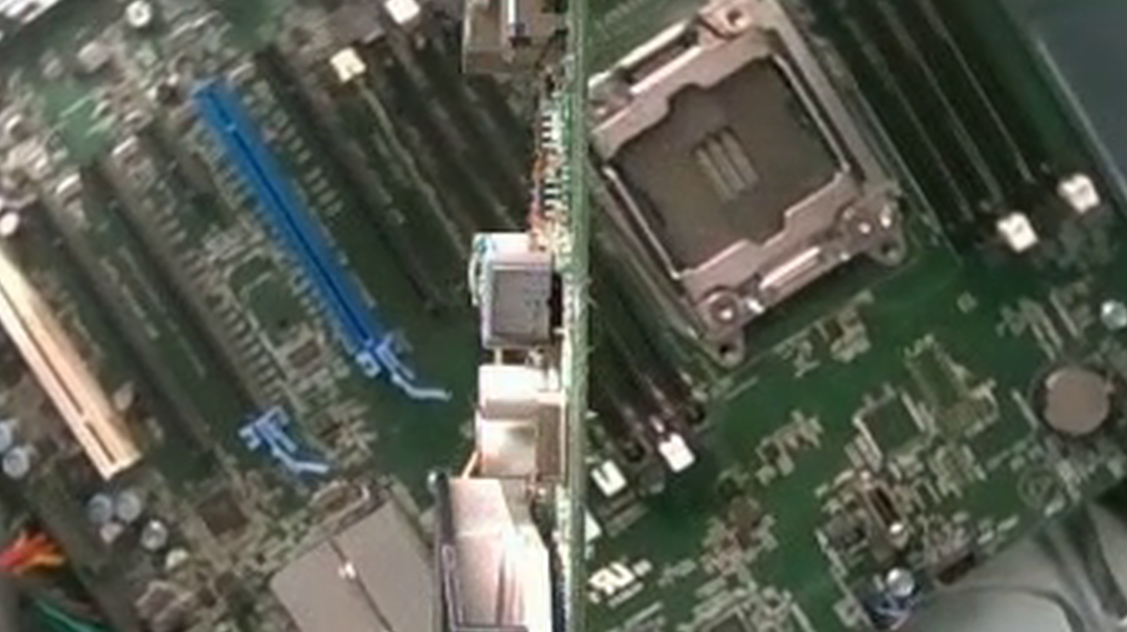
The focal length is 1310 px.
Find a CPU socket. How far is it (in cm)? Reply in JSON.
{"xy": [746, 177], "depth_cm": 38.2}
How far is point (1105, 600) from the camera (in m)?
0.404
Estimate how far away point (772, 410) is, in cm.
38.9
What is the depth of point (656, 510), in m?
0.392
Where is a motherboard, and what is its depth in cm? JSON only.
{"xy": [174, 237], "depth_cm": 39.0}
